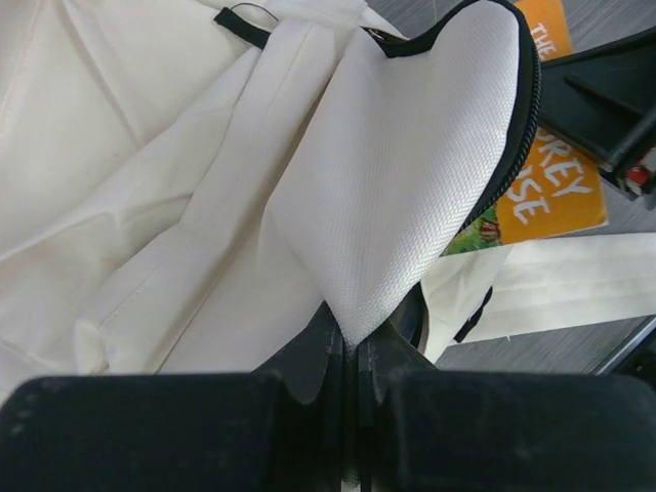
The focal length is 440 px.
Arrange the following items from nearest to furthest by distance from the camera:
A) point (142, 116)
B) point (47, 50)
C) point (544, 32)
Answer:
point (544, 32) → point (47, 50) → point (142, 116)

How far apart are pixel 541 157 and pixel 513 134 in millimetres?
112

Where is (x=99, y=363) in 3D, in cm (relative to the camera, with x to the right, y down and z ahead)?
(-14.6, 7.6, 29.3)

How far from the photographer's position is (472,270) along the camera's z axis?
13.14 inches

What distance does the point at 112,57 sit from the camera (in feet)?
0.937

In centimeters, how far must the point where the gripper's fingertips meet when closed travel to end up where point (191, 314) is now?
17.3

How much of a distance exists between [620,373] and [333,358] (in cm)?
48.4

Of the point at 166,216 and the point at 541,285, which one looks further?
the point at 541,285

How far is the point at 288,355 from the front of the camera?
0.295ft

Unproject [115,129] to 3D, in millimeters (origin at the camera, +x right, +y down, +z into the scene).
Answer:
(-139, -77, 300)

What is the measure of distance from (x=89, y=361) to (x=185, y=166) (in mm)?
140

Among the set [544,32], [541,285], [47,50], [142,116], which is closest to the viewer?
[544,32]

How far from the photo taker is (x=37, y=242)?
0.291 metres

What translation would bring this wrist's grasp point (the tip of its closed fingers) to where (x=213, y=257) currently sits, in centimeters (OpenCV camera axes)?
(-8.0, -1.1, 14.0)

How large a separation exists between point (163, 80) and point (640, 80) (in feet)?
0.897

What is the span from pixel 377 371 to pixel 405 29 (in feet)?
1.199

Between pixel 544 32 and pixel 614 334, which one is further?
pixel 614 334

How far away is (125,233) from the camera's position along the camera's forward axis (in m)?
0.300

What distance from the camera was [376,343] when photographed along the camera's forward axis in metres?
0.096

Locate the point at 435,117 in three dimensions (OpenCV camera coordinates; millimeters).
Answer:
(31, -37, 126)

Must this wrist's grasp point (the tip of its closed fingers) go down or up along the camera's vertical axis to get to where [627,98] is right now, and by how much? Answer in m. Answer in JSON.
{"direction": "up", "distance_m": 0.085}

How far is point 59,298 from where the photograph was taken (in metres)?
0.306

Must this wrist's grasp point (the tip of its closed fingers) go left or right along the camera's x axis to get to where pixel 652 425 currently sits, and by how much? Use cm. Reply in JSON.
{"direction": "right", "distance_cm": 1.6}

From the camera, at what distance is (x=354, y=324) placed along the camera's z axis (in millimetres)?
105

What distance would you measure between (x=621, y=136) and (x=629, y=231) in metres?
0.314

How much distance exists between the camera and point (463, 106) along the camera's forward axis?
0.393 feet

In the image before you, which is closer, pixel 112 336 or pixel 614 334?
pixel 112 336
